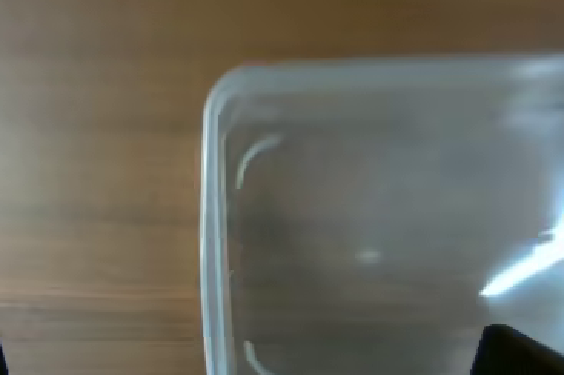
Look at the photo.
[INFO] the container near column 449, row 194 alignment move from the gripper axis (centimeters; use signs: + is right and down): [11.7, 6.4]
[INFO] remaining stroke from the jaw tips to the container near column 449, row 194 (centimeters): 17.9
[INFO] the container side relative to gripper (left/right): right
